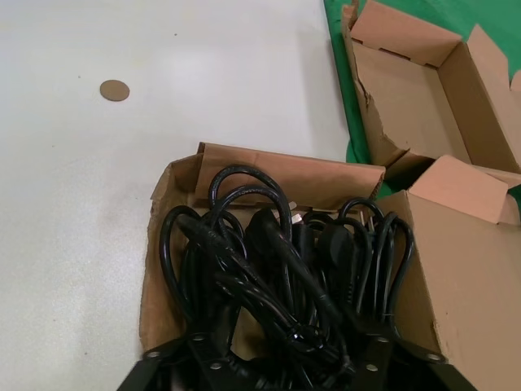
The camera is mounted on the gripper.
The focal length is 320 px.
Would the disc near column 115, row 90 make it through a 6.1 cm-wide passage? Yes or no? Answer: yes
